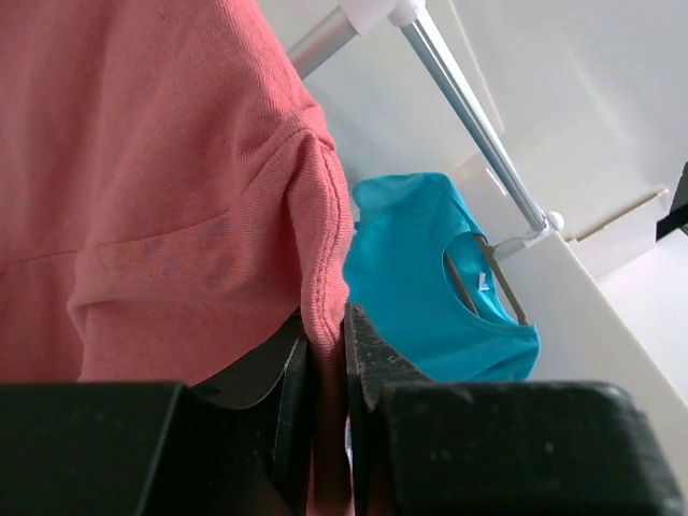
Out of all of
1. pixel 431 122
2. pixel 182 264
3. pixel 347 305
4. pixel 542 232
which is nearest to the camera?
pixel 347 305

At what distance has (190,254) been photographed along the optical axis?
0.154 meters

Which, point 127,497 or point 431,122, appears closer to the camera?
point 127,497

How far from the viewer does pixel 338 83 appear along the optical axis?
615 millimetres

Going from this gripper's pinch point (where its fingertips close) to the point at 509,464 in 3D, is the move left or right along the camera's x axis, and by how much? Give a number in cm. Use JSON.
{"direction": "right", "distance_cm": 1.7}

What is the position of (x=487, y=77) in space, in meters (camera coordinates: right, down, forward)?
(0.243, -0.322, 0.723)

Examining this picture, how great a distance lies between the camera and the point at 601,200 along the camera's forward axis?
129.3 cm

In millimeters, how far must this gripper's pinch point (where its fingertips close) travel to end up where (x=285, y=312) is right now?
16

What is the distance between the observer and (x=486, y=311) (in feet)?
2.005

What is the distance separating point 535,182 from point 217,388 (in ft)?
3.719

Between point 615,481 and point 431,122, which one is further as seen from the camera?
point 431,122

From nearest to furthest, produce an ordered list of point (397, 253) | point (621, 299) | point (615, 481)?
point (615, 481), point (397, 253), point (621, 299)

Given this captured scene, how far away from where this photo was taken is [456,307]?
61.8 centimetres

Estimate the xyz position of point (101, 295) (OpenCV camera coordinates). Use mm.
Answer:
(-99, 12, 167)

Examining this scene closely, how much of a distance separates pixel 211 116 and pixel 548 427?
14.7 centimetres

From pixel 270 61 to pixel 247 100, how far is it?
1.6cm

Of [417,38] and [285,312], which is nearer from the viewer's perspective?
[285,312]

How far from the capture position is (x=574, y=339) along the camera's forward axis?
69.6cm

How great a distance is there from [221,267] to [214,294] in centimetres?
1.0

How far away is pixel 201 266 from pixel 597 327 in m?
0.714

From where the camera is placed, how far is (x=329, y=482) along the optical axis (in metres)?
0.114

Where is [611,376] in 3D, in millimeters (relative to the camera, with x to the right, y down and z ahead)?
(416, 177, 655)

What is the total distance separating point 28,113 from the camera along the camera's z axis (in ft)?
0.584

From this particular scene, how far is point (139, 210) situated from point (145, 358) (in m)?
0.058

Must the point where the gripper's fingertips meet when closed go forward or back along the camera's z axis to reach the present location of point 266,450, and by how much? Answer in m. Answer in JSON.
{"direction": "back", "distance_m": 0.092}

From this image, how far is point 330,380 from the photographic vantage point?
114 millimetres

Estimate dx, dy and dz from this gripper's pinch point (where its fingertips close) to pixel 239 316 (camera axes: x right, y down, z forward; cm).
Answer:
(-3.3, 0.3, 0.4)
